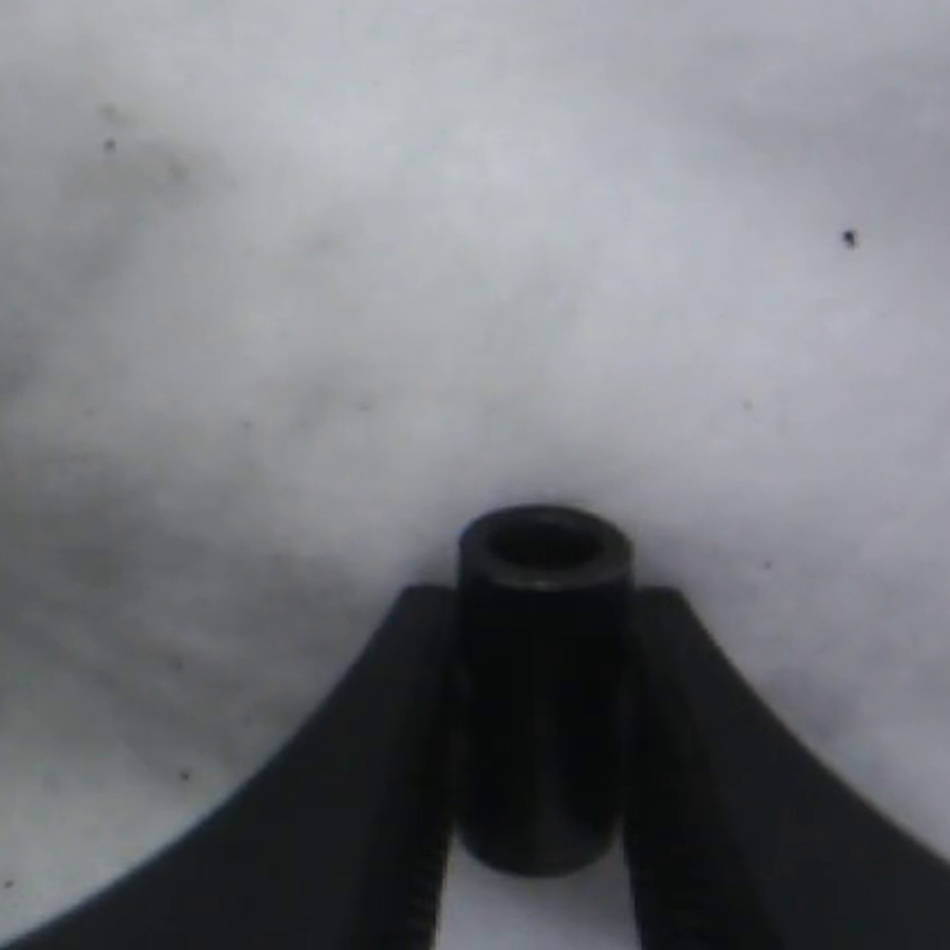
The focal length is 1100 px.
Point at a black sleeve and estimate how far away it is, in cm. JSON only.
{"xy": [546, 716], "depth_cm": 10.2}
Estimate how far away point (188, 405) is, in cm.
11.9
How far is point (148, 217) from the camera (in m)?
0.114
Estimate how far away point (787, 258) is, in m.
0.110
